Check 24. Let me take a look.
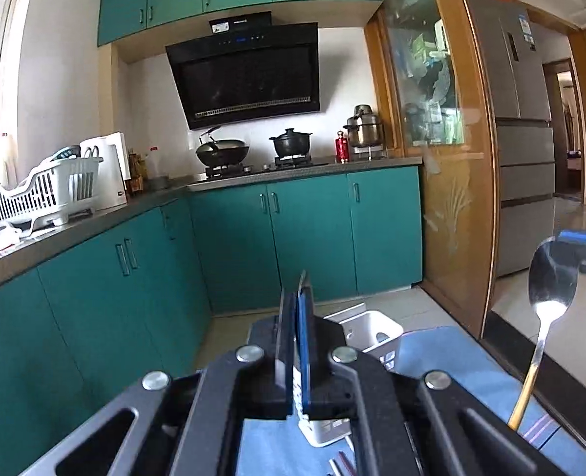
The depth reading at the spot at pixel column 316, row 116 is 1.9m.
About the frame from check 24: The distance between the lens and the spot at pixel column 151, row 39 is 1.4m.
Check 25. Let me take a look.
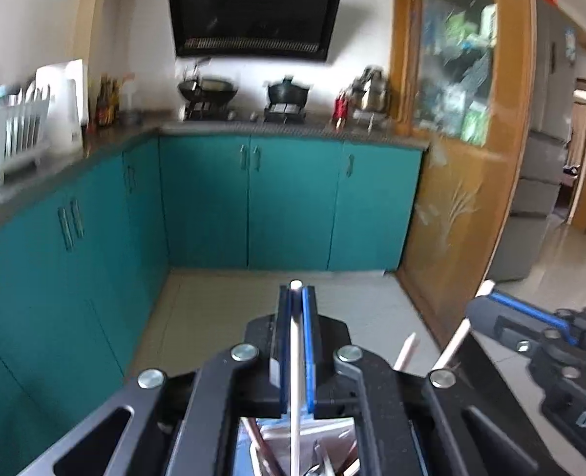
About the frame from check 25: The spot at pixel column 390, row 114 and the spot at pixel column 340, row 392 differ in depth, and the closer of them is the spot at pixel column 340, row 392.
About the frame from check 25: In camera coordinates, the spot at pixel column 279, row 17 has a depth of 1.3m.
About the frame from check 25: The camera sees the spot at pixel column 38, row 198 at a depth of 0.5m.
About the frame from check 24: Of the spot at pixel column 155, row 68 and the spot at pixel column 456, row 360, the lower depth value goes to the spot at pixel column 456, row 360.
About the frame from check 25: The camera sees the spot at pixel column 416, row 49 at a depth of 1.3m.
